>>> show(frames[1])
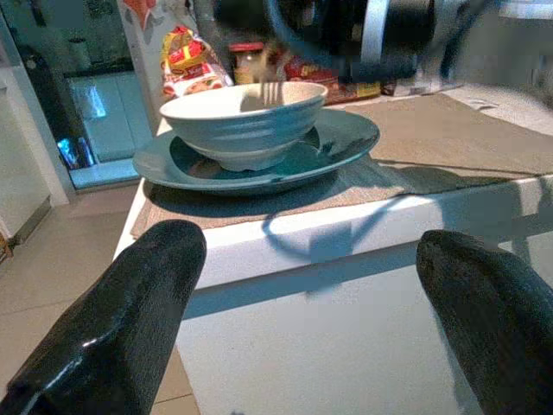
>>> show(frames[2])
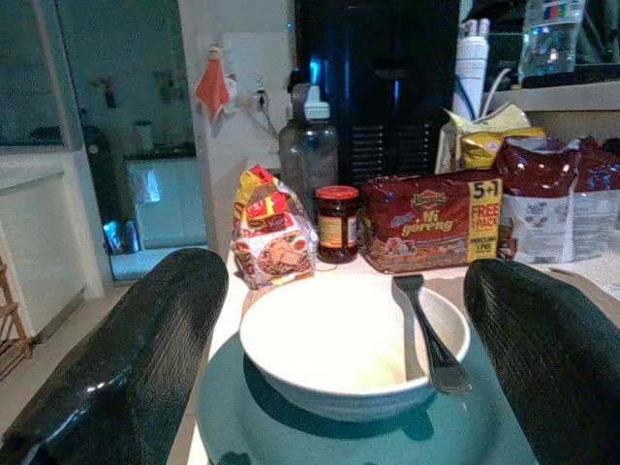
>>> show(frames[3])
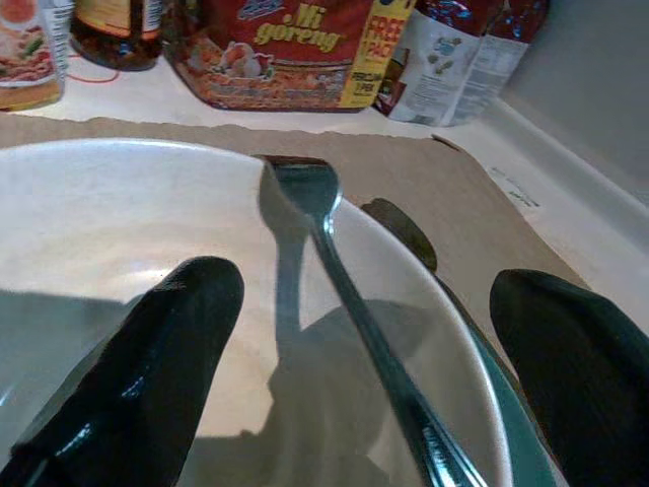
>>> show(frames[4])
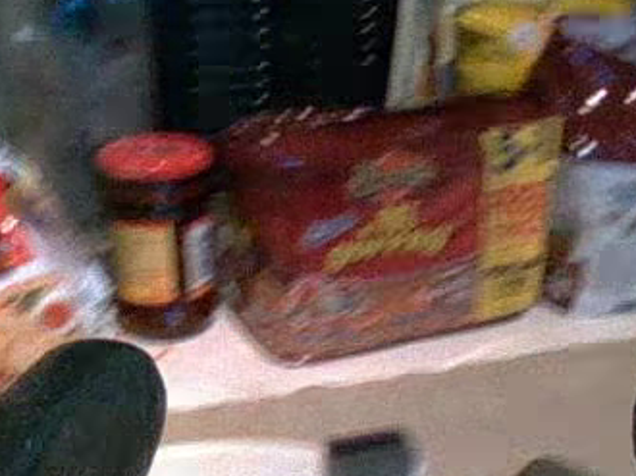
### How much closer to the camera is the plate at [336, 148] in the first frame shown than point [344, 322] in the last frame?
65mm.

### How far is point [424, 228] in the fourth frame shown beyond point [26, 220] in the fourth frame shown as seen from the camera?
59mm.

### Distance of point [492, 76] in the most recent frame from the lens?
529mm.

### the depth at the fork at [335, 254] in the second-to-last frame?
149mm.

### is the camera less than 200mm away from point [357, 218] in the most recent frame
No.

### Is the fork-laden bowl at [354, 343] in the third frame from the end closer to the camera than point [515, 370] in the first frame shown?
No.

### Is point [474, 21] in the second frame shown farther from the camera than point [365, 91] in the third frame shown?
Yes.

